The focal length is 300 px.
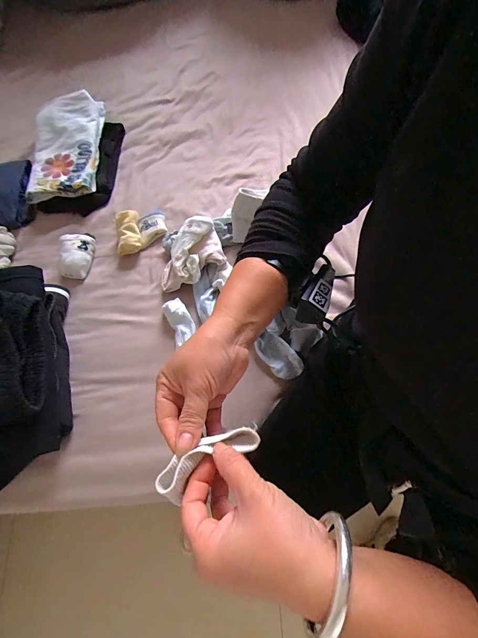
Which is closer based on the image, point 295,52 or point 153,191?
point 153,191

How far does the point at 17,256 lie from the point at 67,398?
1.044ft

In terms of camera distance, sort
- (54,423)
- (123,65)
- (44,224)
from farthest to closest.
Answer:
(123,65)
(44,224)
(54,423)

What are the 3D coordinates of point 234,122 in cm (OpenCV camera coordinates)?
(-1.0, -44.3, 67.0)

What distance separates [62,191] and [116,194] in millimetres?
101

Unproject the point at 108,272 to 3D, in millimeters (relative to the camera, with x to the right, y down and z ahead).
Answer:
(-248, -89, 568)

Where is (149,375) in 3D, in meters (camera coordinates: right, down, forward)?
(-0.149, 0.095, 0.500)

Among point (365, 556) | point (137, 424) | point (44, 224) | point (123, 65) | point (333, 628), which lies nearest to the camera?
point (333, 628)

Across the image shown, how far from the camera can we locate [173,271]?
549 mm

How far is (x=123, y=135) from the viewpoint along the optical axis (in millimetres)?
657

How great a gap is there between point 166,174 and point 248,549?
65.7 centimetres

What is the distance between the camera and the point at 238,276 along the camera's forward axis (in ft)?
1.000

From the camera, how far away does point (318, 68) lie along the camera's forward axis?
2.283 feet

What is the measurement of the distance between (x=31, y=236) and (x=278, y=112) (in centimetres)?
60.2

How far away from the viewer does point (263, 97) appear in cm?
69.5

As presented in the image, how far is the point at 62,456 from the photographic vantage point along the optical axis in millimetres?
476

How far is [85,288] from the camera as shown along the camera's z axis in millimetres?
564

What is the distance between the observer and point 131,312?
54.2cm

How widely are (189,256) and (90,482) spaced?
0.402 metres

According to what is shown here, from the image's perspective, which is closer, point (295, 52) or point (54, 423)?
point (54, 423)

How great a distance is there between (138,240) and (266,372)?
0.341 metres

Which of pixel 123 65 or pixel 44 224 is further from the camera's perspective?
pixel 123 65

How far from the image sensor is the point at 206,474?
0.776 ft
